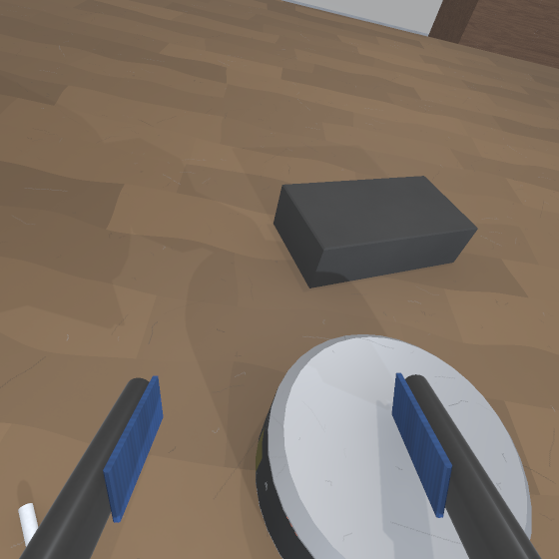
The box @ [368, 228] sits 0.204 m from the camera.
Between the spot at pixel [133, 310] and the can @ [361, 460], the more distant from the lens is the spot at pixel [133, 310].
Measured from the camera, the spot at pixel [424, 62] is 0.553 m away.
